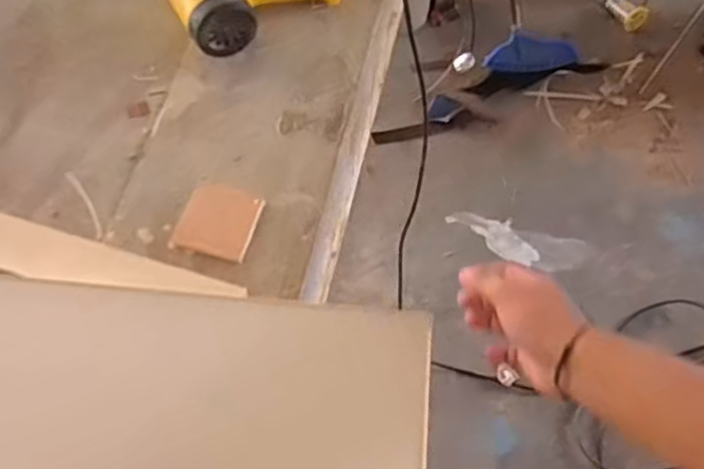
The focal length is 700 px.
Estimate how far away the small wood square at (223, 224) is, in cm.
66.8
